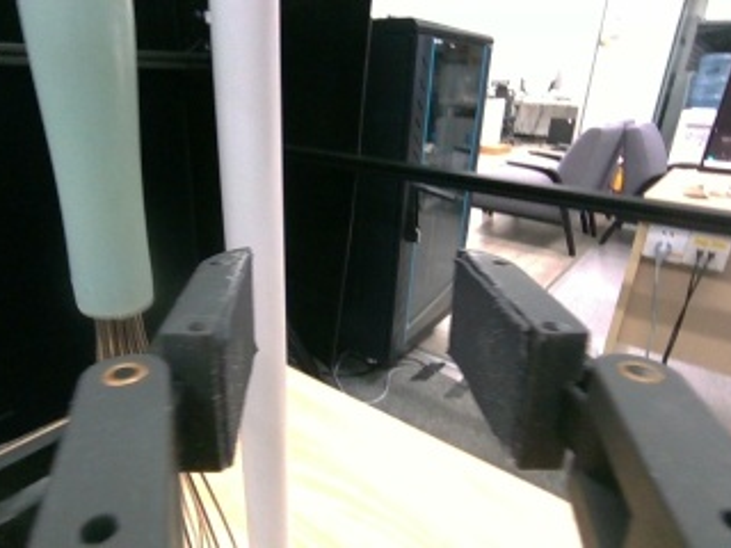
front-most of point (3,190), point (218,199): Point (3,190)
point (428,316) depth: 2.07 metres
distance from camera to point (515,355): 0.08 metres
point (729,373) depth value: 1.33 metres
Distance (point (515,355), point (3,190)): 1.19 metres
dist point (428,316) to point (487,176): 1.04 metres
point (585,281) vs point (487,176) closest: Point (487,176)
